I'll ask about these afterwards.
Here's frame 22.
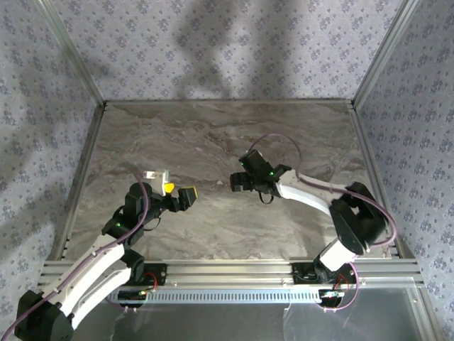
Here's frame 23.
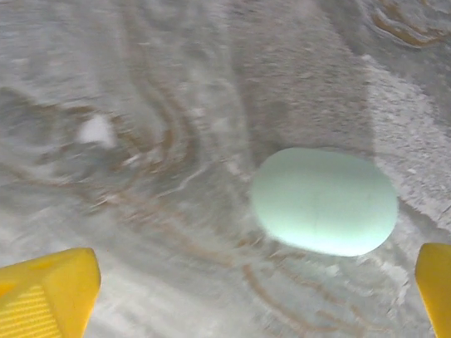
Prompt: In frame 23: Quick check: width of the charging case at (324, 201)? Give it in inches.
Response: 2.4

